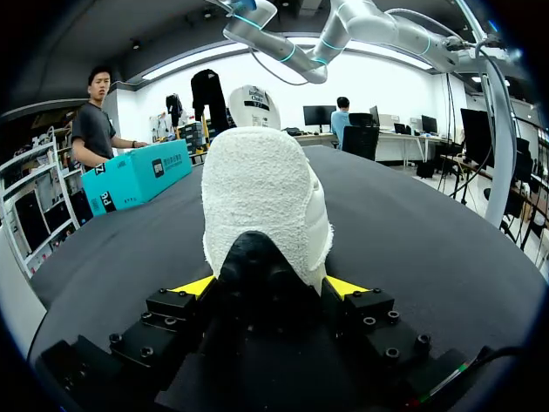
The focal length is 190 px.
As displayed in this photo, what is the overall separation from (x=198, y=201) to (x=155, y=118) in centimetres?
373.9

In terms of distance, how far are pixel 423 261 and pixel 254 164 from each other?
0.175 meters

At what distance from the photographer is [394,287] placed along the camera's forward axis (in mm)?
114

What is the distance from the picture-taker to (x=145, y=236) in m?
0.244

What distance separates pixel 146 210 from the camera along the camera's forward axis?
14.35 inches

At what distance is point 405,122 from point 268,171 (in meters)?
4.450

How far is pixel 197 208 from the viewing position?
32.6 cm

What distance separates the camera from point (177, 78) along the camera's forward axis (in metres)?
2.552

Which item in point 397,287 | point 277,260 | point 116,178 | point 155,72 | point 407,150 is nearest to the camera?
point 277,260

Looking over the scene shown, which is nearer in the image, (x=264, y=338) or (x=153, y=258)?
(x=264, y=338)

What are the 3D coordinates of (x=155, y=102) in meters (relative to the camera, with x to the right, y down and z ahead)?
(-2.373, -2.104, 2.690)

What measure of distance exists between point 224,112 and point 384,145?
3.091 meters

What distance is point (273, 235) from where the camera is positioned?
72mm

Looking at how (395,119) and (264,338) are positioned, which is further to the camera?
(395,119)

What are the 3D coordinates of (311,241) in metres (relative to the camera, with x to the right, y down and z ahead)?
(0.016, 0.015, 0.076)

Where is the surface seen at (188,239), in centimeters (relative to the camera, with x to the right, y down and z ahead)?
(-11.5, 4.5, 22.4)

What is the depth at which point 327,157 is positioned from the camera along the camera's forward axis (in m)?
0.631

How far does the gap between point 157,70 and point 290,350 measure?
3.779 meters

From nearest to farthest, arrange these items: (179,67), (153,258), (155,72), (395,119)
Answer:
(153,258), (155,72), (179,67), (395,119)

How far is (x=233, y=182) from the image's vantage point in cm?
7.1

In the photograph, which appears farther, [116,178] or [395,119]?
[395,119]

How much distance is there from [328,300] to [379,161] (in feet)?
13.085

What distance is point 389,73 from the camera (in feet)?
8.284
